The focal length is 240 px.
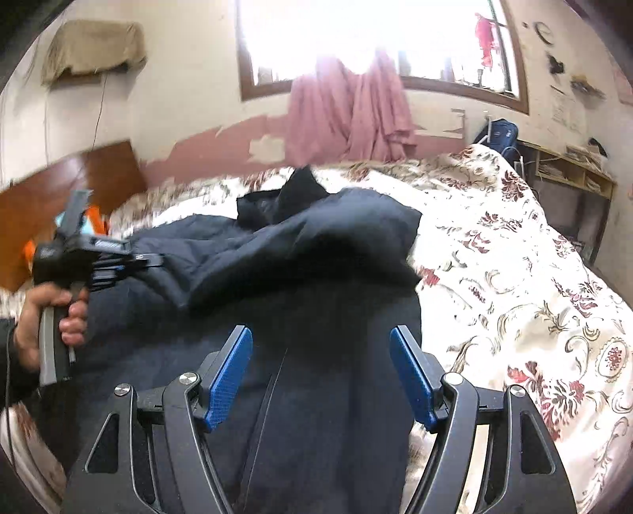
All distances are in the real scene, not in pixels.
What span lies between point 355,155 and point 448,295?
1.094 m

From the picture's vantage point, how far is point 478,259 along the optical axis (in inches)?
15.13

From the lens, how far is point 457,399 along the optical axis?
0.063 m

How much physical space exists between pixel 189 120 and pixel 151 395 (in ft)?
5.487

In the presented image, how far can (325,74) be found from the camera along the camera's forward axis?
96.6 centimetres

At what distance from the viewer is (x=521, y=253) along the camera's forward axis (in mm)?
376

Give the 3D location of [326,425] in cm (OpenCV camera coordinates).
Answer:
(0.6, 10.8, 14.4)

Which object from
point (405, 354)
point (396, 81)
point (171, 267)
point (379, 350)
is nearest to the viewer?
point (405, 354)

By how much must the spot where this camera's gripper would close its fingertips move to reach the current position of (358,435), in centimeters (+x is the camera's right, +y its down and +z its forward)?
(2.5, 7.4, 0.5)

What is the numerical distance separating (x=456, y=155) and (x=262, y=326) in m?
1.231

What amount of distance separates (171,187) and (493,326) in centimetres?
153.9

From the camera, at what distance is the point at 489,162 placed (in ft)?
2.675

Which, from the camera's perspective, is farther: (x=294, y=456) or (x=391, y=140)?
(x=391, y=140)

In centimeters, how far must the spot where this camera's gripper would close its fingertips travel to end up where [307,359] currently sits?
7.7

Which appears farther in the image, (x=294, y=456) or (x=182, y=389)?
(x=294, y=456)

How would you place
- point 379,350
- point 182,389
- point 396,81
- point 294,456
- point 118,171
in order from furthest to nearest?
point 118,171
point 396,81
point 379,350
point 294,456
point 182,389

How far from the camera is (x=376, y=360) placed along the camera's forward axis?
18.3 centimetres

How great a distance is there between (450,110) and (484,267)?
1173 millimetres

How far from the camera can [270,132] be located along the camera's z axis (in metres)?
1.219

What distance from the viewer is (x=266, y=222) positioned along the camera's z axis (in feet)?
1.747

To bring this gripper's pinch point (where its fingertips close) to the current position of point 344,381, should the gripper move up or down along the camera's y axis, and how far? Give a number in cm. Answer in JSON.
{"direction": "down", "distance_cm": 4.9}

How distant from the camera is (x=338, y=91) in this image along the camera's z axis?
3.324 feet

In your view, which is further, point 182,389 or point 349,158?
point 349,158

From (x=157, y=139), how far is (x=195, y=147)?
35.3cm

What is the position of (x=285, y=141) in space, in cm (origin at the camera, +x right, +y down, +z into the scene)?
(-18.5, -70.0, 122.6)

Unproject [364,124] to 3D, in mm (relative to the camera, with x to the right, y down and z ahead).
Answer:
(230, -730, 1080)

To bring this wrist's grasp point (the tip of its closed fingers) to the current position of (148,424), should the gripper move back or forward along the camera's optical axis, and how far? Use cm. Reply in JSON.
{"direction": "back", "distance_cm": 6.9}
